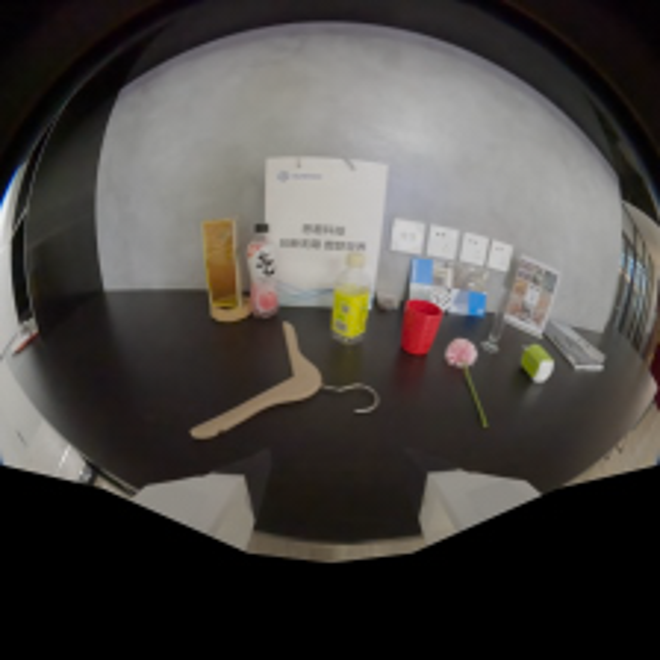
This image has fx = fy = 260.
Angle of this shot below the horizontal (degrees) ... 30
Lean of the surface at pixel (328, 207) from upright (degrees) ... 4
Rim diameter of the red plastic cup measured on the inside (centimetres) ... 5.9
